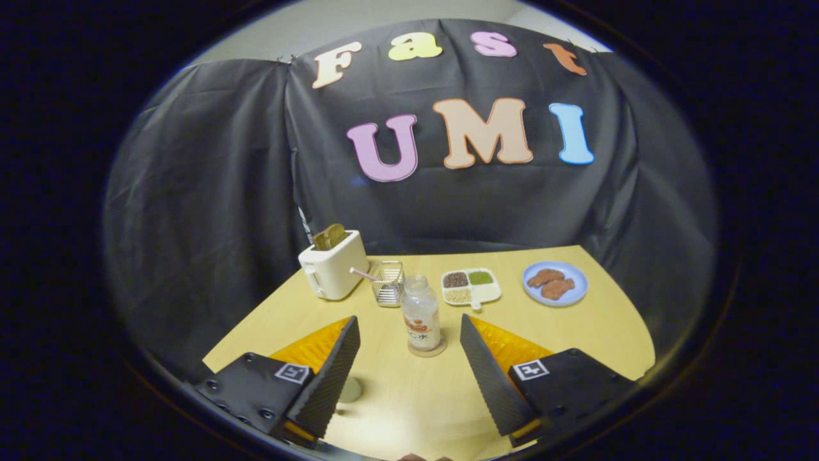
Can I get the width of the bottle? Answer in mm. Reply in plain English. I'd say 59 mm.
Is the coaster or the divided dish the nearer one? Reply in plain English. the coaster
how far away is the toaster from the camera in this shot
Answer in mm. Reply in plain English. It's roughly 550 mm from the lens.
The bottle is how far from the camera? Answer in mm. Reply in plain English. That's 310 mm.
